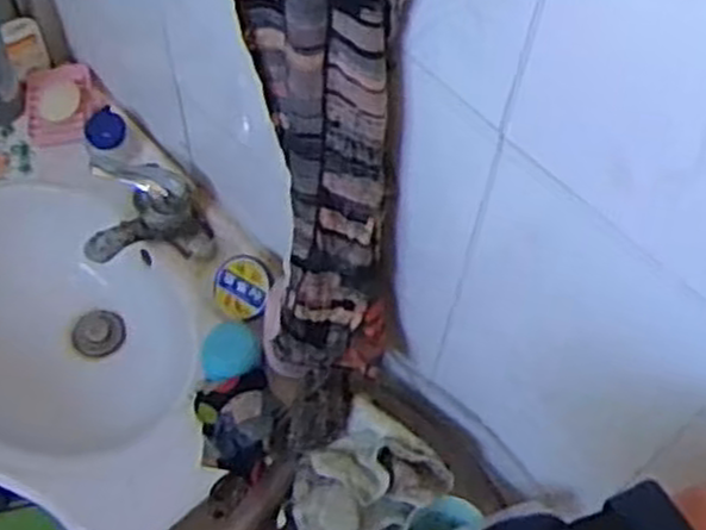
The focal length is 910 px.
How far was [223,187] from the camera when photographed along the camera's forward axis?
1078mm

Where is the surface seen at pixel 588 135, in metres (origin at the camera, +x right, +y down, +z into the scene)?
(0.131, -0.072, 0.508)

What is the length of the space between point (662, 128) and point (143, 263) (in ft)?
2.48

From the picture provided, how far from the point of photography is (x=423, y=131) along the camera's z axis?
2.143 feet

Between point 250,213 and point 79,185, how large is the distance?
0.869 ft

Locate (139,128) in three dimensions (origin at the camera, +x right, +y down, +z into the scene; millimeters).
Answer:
(-262, -168, 1123)

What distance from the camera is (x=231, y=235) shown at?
108.5 centimetres

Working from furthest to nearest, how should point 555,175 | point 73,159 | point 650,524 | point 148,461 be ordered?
1. point 73,159
2. point 148,461
3. point 555,175
4. point 650,524

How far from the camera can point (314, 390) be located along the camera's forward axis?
90.2 centimetres

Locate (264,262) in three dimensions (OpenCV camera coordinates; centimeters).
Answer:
(-10.2, -0.3, 105.3)

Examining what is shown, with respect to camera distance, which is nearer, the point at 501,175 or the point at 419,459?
the point at 501,175

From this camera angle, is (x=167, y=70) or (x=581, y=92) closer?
(x=581, y=92)

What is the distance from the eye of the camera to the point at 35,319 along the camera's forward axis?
1225 millimetres

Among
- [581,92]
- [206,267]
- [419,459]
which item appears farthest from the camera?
[206,267]

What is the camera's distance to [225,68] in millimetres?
1007

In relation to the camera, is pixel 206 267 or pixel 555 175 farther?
pixel 206 267

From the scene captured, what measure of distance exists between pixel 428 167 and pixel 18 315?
2.452ft

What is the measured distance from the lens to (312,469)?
2.954 ft

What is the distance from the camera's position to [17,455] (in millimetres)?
1170

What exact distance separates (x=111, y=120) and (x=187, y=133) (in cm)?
14.1

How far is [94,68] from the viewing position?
1197 mm

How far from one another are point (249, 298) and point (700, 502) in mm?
672

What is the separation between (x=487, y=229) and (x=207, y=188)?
493 mm
